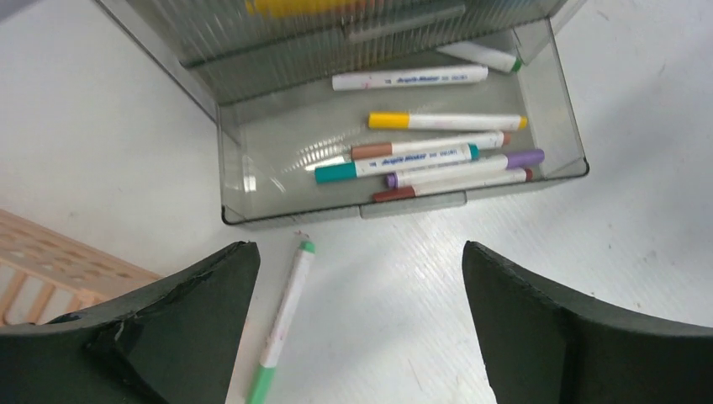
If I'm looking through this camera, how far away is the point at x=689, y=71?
12.1 inches
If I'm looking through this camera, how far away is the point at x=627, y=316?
3.0 inches
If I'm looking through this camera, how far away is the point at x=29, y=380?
2.0 inches
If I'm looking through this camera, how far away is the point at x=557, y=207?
11.3 inches
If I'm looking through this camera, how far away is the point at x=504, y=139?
11.1 inches
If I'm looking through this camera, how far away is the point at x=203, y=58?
7.3 inches
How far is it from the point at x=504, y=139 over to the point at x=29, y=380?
11.4 inches
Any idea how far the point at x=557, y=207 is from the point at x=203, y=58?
10.6 inches
